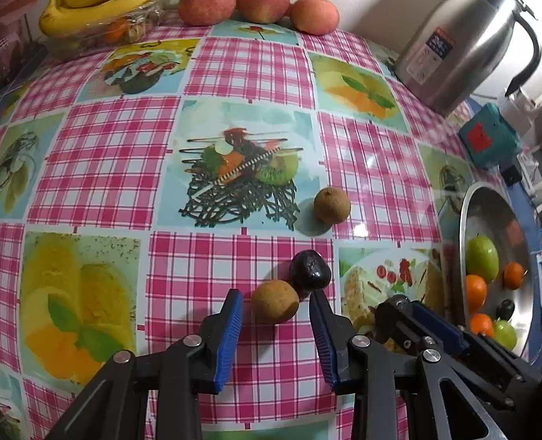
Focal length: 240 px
From the surface at column 322, row 77 to the surface at column 233, row 135 it is 13.4 centimeters.
From where the picture was taken, the surface at column 310, row 36 is about 27.0 centimeters away.
Relative to the camera, the surface at column 296, row 366 sits at a depth of 12.7 centimeters.
Taking the surface at column 206, row 341 as the reference, the surface at column 233, row 135 is farther away by 10.1 centimeters.
